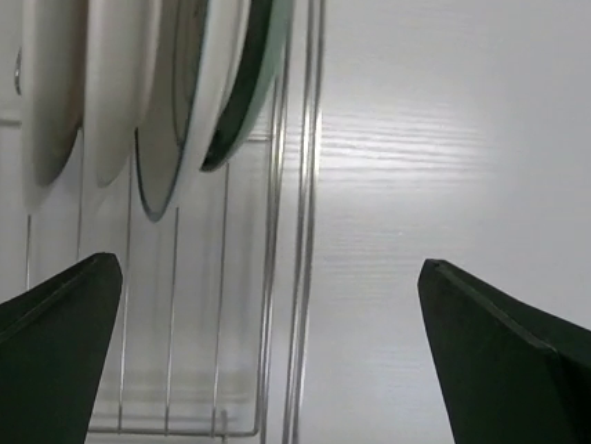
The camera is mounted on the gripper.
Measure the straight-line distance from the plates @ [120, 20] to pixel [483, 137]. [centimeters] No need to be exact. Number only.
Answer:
28
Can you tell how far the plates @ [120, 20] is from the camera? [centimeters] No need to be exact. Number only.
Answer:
17
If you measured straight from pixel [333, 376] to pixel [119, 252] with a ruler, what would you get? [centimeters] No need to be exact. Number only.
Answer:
17
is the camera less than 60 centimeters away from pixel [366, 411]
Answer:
Yes
